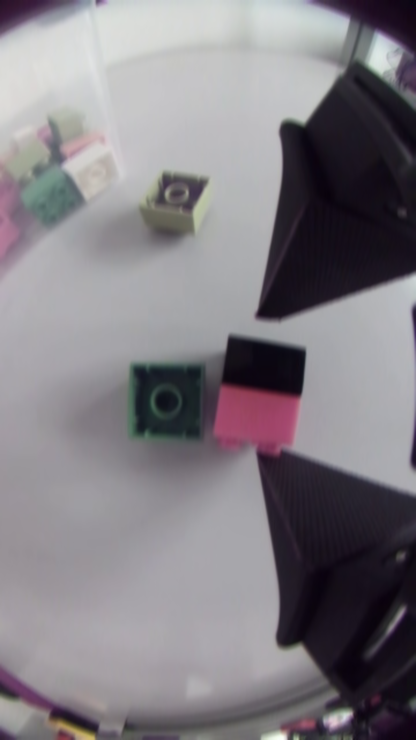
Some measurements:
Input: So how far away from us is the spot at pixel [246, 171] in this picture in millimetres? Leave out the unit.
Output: 138
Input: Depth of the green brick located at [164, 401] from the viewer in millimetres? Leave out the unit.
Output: 111
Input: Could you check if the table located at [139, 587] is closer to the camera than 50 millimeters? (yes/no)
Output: No.
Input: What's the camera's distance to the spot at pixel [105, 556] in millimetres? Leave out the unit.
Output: 123
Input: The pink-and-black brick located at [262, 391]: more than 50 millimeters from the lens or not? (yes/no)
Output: Yes.
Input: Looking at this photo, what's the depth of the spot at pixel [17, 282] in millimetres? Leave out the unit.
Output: 143
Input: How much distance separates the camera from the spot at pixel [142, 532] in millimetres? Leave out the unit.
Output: 123
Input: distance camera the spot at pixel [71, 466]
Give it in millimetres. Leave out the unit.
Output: 129
